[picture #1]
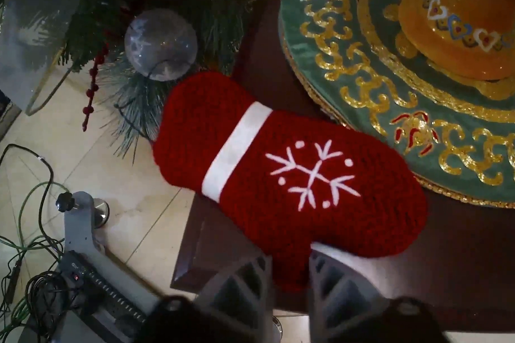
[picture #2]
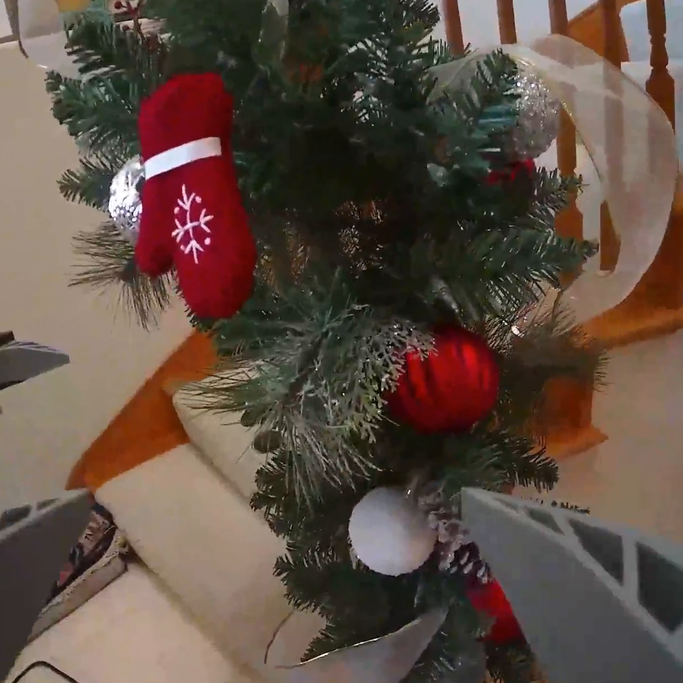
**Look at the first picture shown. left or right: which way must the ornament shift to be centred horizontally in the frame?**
Right

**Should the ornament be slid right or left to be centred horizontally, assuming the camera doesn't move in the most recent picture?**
Right

